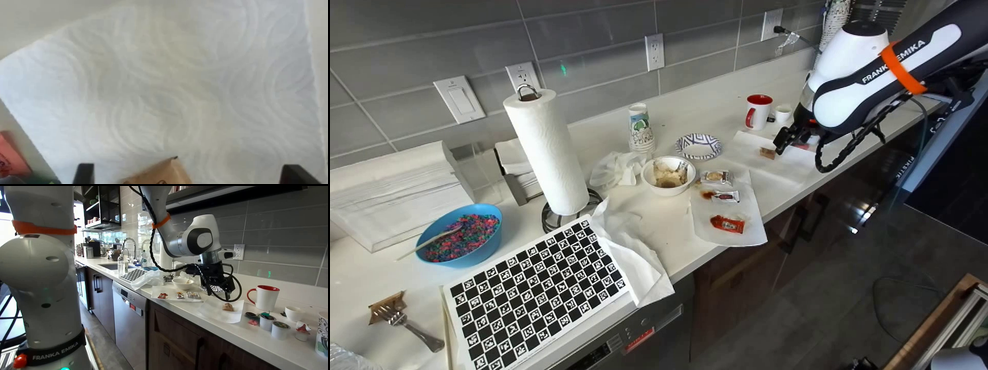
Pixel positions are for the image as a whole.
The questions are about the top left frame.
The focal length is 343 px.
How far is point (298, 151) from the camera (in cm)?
22.2
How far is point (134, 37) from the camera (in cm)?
19.7
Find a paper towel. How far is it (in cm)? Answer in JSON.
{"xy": [169, 91], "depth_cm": 21.5}
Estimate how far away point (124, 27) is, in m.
0.194
